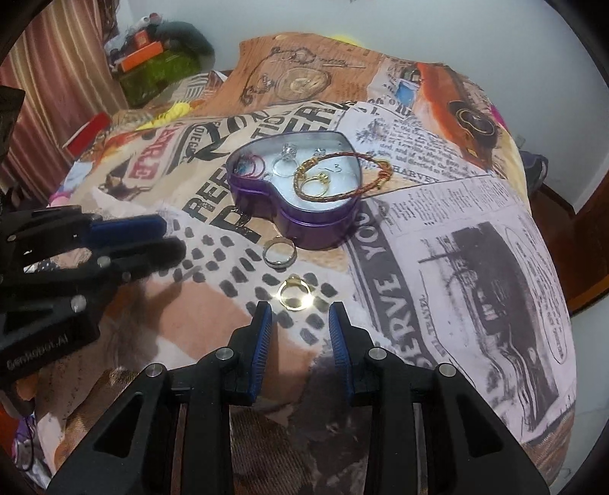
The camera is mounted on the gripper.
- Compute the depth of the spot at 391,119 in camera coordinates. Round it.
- 23 centimetres
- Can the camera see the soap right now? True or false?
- false
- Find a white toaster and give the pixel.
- white toaster not found
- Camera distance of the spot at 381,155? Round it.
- 20 centimetres
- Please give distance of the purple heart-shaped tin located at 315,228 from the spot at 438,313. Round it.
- 9 centimetres
